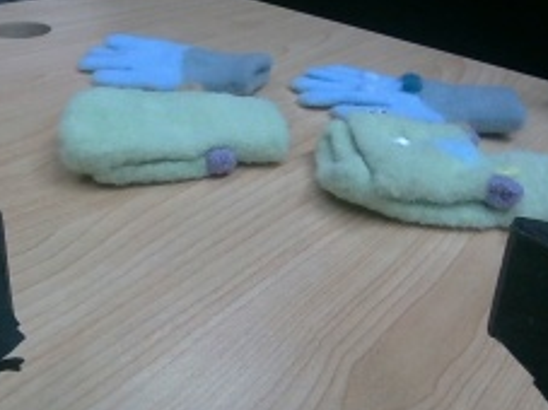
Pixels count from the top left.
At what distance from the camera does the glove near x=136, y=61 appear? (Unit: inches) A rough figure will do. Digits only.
14
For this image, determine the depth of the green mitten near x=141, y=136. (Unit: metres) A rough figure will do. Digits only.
0.24
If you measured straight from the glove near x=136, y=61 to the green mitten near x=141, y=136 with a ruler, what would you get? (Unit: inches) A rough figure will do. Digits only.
5
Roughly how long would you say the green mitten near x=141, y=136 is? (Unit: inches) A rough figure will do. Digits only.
4
